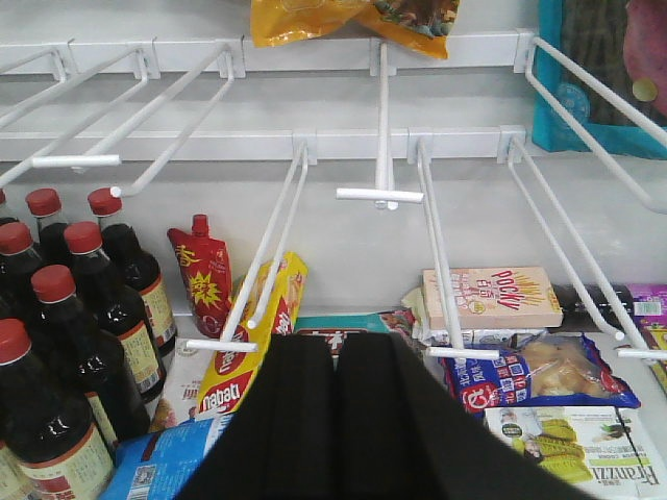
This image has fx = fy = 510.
<question>The point at 299,426 from the point at 589,329, distance in inches? Digits only.</question>
<answer>25.6</answer>
<question>Which is farther from the spot the photo was taken from, the point at 401,217 or the point at 299,426?</question>
<answer>point at 401,217</answer>
<question>Find the depth of the point at 312,471. Give it in inches. Digits only.</question>
<answer>2.8</answer>
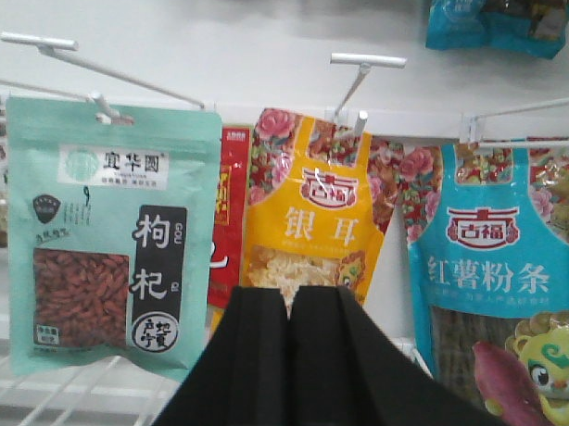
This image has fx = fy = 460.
<question>The point at 557,273 from the point at 380,293, distance in inches? Digits only.</question>
<answer>8.1</answer>
<question>Which is farther from the spot the photo was taken from, the point at 100,314 or the point at 519,171?</question>
<answer>point at 519,171</answer>
<question>Find the depth of the point at 557,273. Give it in inches. Digits only.</question>
<answer>18.4</answer>
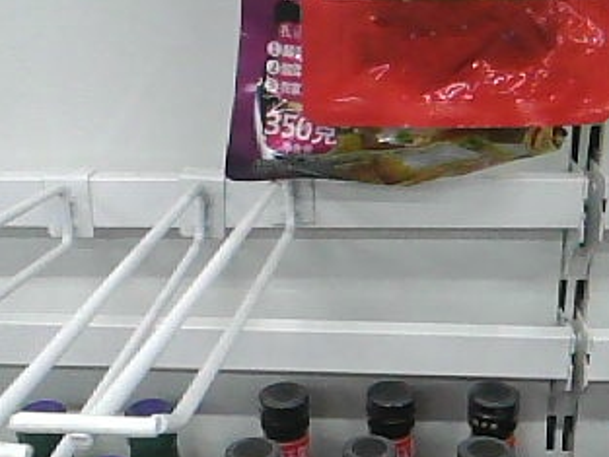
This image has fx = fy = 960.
<question>The point at 508,253 from the point at 366,456, distance in inches? Digits only.</question>
<answer>6.1</answer>
<question>Which is farther from the spot the photo was taken from, the point at 462,218 or the point at 2,374?</question>
<answer>point at 2,374</answer>
<question>Find the depth of the point at 508,253. Give it in inches. Digits only.</question>
<answer>22.8</answer>
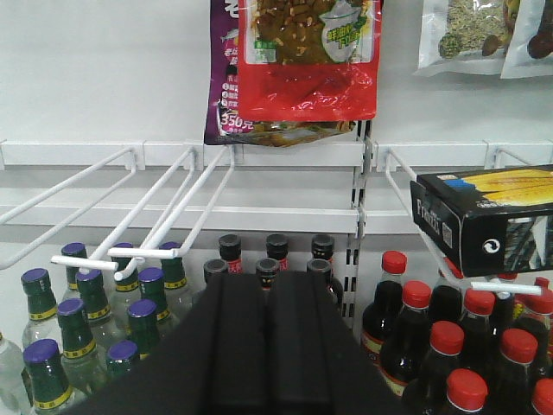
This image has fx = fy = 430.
<question>The point at 400,262 from the point at 133,88, distance in inches? Digits only.</question>
<answer>16.2</answer>
<question>Which is farther from the spot the photo was taken from, the point at 516,320 or the point at 366,205?</question>
<answer>point at 366,205</answer>
<question>Find the depth of the point at 399,373. Give it in inches. Digits only.</question>
<answer>19.9</answer>
